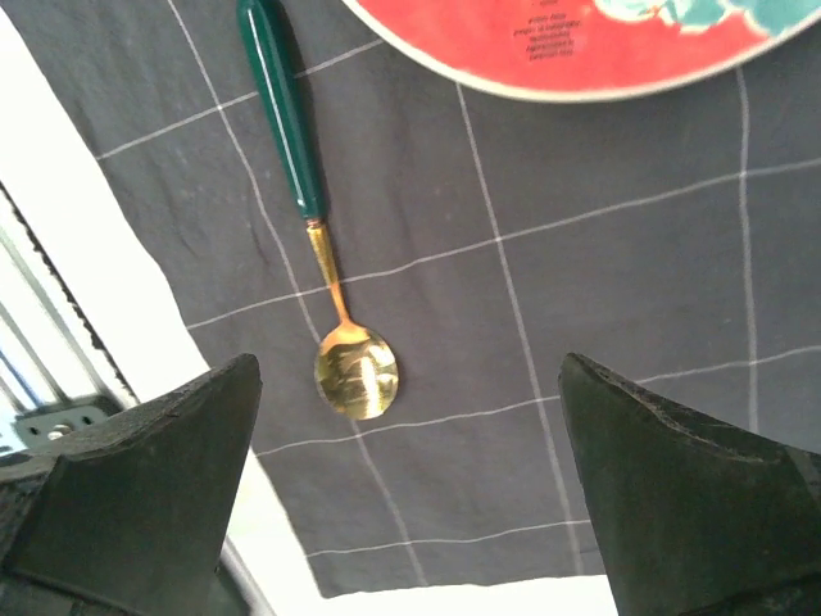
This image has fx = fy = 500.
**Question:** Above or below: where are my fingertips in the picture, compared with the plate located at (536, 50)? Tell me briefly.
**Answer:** The fingertips appear below the plate located at (536, 50) in the picture.

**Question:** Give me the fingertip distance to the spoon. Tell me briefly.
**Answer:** It's 10.4 cm.

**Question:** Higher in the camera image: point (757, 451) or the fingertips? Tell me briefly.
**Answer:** The fingertips are higher in the camera image.

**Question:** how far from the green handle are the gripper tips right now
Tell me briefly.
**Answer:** My estimate: 13.7 cm.

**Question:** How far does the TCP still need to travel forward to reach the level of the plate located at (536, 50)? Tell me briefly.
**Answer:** Roughly 8.8 cm ahead of the tips.

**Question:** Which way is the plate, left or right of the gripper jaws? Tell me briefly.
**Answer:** Right!

